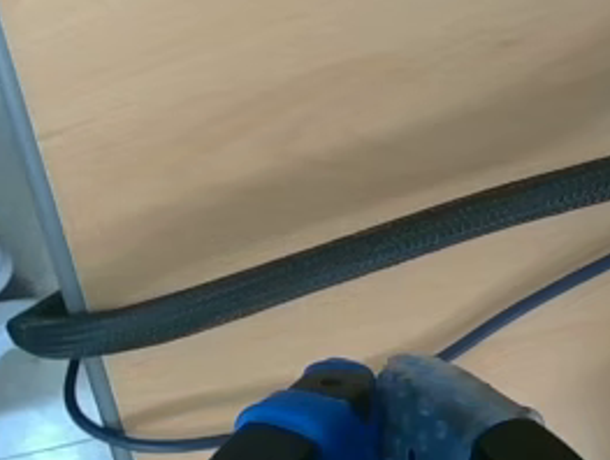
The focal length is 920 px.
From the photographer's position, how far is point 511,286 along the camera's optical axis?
344 millimetres

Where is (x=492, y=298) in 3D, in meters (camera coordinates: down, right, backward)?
(0.026, 0.071, -0.345)

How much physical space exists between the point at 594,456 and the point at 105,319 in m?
0.20

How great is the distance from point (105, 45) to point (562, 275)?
183 mm

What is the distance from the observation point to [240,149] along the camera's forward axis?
1.075ft

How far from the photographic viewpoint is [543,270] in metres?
0.34

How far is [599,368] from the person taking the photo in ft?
1.16

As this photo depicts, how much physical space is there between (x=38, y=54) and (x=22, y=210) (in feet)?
2.49

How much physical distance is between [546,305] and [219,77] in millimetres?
147

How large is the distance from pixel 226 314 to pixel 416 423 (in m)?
0.20

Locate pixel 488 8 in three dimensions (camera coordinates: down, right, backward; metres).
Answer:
(-0.074, 0.062, -0.323)

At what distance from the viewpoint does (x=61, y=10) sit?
315 mm

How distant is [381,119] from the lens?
32.8cm

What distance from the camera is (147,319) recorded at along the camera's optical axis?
1.026ft

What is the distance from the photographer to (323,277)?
309 mm

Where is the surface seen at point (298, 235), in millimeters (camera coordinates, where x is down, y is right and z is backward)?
(3, -3, -335)

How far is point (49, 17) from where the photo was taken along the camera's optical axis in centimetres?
31.6
